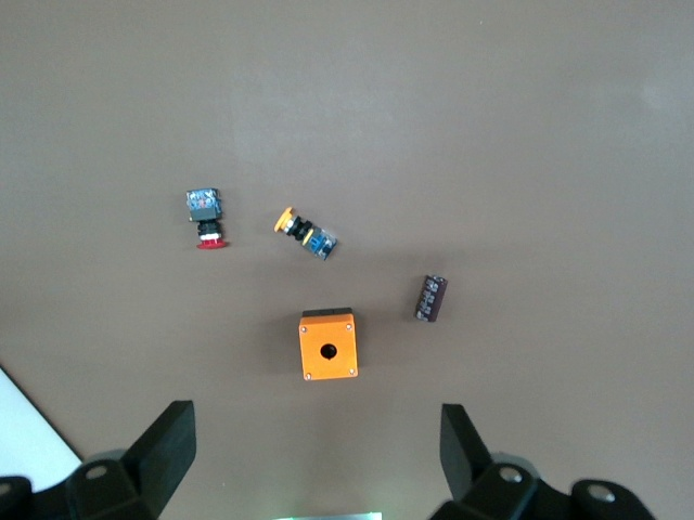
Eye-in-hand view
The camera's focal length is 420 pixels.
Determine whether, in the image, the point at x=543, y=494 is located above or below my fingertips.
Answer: below
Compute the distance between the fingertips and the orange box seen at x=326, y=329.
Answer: roughly 38.5 cm
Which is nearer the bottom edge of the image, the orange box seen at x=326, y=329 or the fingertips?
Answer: the fingertips
